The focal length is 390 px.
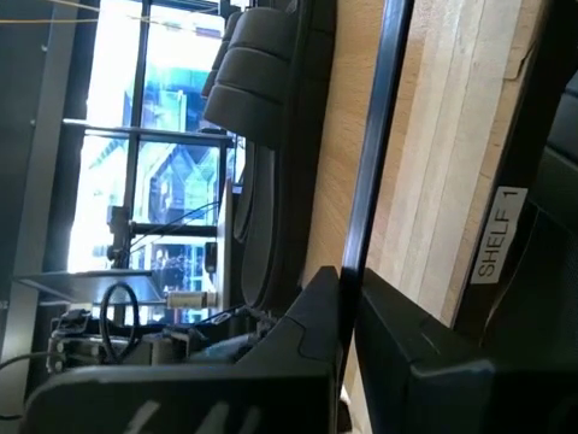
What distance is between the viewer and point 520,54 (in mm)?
84

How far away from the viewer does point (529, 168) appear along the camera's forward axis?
9.1 cm

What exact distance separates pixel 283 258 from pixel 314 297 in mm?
182

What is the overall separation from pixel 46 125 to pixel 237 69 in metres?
3.659

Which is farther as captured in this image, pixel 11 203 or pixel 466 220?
pixel 11 203

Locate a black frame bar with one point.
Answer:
(376, 144)

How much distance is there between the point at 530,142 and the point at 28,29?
4140mm

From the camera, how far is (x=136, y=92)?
3437mm

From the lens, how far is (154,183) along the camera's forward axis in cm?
344.1

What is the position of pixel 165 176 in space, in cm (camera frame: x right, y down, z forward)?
(-106.5, -35.0, 346.6)

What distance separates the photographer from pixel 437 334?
0.218 feet

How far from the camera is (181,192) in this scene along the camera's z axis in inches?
137.12

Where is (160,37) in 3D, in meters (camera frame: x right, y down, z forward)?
(-1.117, -1.565, 3.486)

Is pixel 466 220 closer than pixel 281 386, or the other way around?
pixel 281 386

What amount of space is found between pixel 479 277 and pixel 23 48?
408.2cm

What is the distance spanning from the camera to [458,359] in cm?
5.8

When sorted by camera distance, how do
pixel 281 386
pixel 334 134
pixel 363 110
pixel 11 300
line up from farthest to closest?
1. pixel 11 300
2. pixel 334 134
3. pixel 363 110
4. pixel 281 386

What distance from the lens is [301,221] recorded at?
0.869 ft
